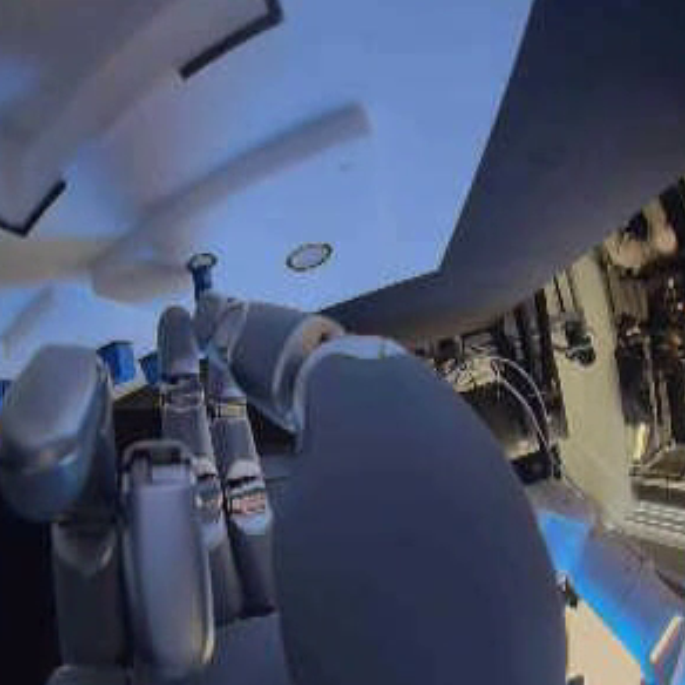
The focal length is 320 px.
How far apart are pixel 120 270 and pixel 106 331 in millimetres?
52

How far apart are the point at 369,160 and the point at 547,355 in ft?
2.02

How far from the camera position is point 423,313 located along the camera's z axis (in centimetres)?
38.8

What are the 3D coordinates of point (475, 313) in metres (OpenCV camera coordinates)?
(0.206, -0.042, 0.480)

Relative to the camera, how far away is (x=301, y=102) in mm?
79

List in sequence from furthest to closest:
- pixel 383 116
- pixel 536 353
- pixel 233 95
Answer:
1. pixel 536 353
2. pixel 383 116
3. pixel 233 95

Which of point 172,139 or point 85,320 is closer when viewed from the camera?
point 172,139

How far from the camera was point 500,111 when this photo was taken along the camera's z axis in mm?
104

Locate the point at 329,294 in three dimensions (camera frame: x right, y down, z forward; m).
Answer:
(-0.008, -0.027, 0.220)

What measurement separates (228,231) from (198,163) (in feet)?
0.10

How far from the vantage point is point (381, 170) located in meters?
0.12

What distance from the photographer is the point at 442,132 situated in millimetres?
108

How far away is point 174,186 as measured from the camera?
3.40 inches

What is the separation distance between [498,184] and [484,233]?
59 mm

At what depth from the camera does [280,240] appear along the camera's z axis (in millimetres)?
131

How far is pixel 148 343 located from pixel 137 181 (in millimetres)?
115

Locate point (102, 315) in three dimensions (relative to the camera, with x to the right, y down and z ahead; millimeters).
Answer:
(-112, -16, 123)

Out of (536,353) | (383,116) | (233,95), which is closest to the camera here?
(233,95)

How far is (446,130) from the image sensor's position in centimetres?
10.7

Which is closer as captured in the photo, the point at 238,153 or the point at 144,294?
the point at 238,153

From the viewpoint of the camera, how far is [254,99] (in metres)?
0.07

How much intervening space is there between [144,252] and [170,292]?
3.2cm
